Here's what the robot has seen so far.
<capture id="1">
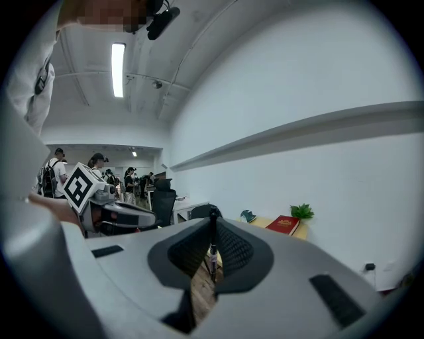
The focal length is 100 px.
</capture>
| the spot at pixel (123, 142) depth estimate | 2.22 meters |
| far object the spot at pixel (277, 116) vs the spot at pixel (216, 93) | The spot at pixel (216, 93) |
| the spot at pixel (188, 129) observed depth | 1.82 meters |
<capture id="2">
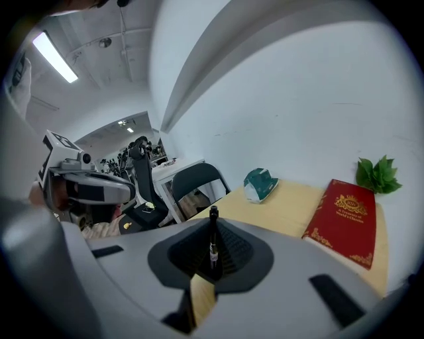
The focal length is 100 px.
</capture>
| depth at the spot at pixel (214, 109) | 0.65 meters |
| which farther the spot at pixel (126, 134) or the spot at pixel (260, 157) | The spot at pixel (126, 134) |
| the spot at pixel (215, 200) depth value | 1.35 meters |
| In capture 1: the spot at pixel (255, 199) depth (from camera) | 0.93 meters |
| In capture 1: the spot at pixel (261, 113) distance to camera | 0.71 meters |
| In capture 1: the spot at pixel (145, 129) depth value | 2.62 meters |
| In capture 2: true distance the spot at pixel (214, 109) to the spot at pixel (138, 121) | 5.28 meters |
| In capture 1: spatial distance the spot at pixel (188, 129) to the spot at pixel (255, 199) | 1.65 meters |
